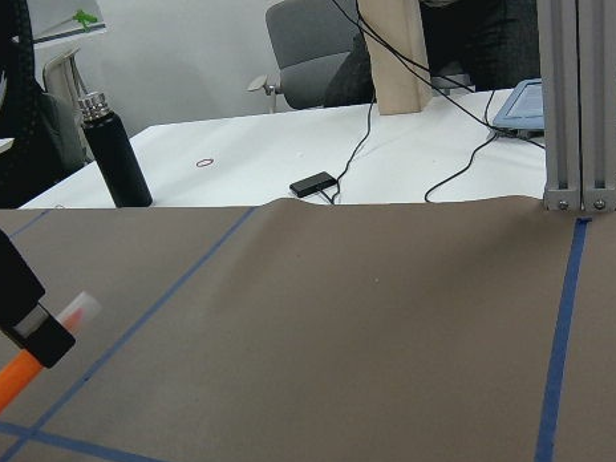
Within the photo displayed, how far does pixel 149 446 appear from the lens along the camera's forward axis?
0.47 m

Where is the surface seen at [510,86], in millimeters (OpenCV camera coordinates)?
(442, -314, 1352)

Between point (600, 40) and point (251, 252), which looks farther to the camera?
point (251, 252)

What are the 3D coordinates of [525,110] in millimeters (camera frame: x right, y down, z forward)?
(379, -209, 1078)

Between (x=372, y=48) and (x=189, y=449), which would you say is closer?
(x=189, y=449)

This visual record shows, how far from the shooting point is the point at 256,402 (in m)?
0.48

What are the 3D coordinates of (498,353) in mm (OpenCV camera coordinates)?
(144, 93, 461)

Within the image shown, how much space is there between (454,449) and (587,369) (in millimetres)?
114

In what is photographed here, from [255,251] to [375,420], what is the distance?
1.017 feet

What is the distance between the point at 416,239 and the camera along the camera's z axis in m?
0.64

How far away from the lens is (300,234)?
0.71m

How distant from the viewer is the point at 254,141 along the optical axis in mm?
1397

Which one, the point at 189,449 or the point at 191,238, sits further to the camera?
the point at 191,238

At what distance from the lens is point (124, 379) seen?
1.802ft

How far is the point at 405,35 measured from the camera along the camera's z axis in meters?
1.23

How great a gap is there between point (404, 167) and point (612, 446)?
2.414 feet

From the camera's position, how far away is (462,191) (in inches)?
36.88

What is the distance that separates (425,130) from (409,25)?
0.22 meters

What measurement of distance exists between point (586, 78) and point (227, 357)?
39.7 cm

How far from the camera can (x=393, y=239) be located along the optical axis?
648mm

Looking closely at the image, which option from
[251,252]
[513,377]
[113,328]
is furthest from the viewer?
[251,252]

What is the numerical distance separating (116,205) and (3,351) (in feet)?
1.86

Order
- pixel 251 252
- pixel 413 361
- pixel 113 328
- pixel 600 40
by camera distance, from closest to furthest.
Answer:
pixel 413 361 → pixel 600 40 → pixel 113 328 → pixel 251 252
